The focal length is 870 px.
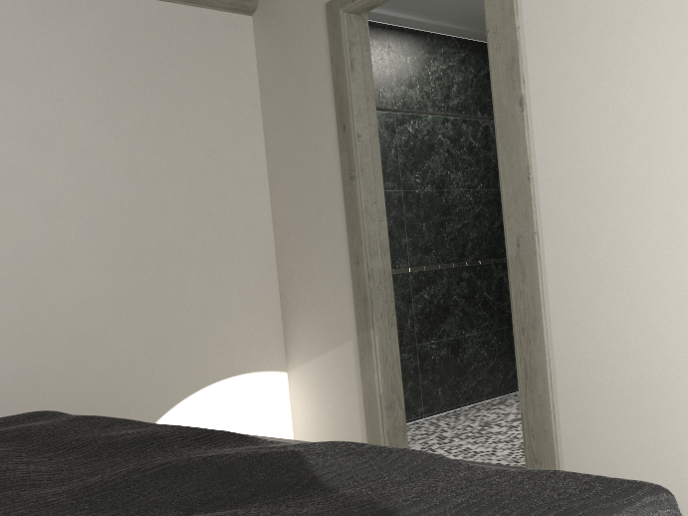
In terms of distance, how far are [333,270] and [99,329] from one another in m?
1.22

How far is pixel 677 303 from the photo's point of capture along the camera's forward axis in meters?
2.91

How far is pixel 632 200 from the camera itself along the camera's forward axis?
3.02m

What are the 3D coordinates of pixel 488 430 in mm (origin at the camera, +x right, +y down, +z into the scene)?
(912, 1105, 5480)

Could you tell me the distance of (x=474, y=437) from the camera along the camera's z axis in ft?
17.5

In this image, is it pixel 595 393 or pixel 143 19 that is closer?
pixel 595 393

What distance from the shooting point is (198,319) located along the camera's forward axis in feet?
16.8

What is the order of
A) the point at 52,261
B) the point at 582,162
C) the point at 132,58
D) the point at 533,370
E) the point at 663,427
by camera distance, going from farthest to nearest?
1. the point at 132,58
2. the point at 52,261
3. the point at 533,370
4. the point at 582,162
5. the point at 663,427

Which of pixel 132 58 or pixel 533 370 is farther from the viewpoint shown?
pixel 132 58

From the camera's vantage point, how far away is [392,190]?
612cm

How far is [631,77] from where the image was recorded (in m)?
2.99

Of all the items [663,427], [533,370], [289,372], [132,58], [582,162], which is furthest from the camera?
[289,372]

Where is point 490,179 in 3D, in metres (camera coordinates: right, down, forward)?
(1.14, -0.62, 6.78)

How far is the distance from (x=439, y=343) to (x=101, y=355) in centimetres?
245

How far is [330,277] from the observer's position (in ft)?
16.1

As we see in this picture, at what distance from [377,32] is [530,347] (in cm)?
334

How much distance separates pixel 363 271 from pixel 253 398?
4.09 feet

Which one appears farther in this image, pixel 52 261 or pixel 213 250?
pixel 213 250

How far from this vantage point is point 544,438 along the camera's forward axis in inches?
135

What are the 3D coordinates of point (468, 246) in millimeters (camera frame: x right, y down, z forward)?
(940, -88, 6570)

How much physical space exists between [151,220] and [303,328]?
103cm

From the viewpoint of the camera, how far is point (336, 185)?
4765 mm

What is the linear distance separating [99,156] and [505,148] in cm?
233
